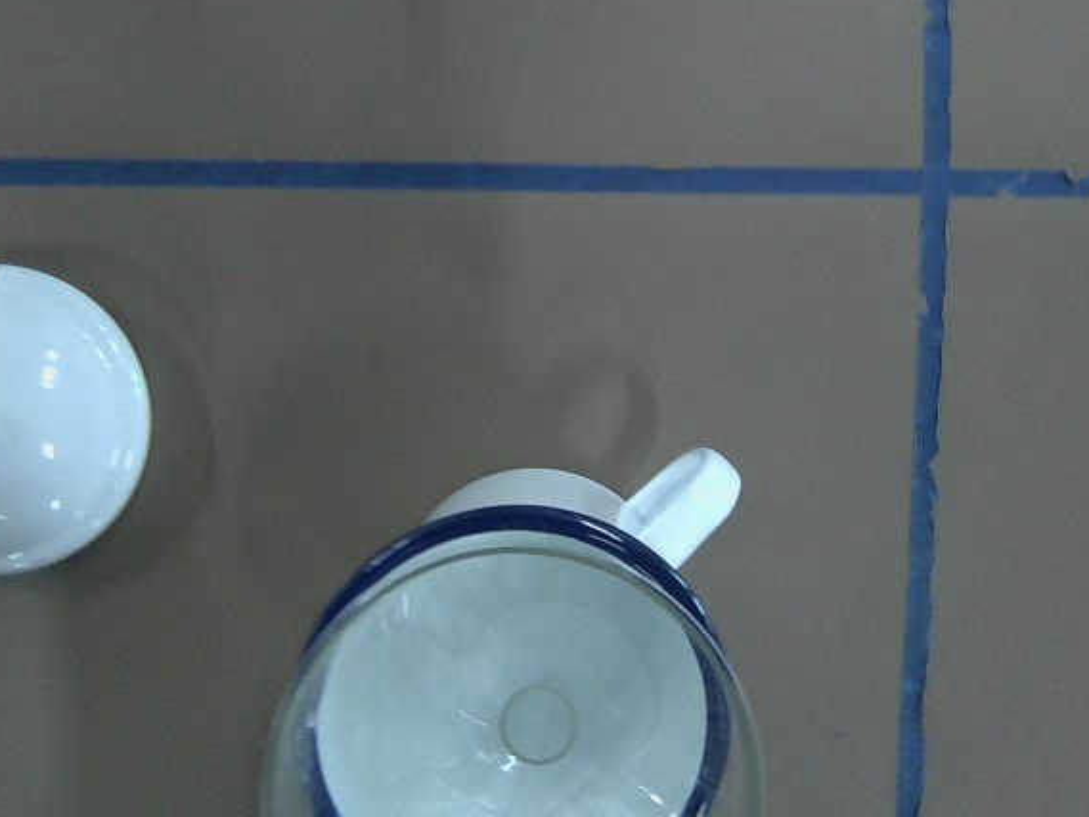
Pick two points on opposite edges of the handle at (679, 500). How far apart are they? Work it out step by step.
Physical size ≈ 2.3 cm
Edges: (656, 477), (710, 531)
Apparent size = √((710 - 656)² + (531 - 477)²) = 76 px
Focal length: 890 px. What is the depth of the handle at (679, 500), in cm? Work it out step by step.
Distance = focal length · physical size / apparent size = 890 · 2.3 / 76 = 26.9 cm
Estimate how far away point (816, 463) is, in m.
0.319
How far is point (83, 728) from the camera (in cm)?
32.1
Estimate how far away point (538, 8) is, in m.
0.310
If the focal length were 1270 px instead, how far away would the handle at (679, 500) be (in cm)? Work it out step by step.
Distance = focal length · physical size / apparent size = 1270 · 2.3 / 76 = 38.4 cm
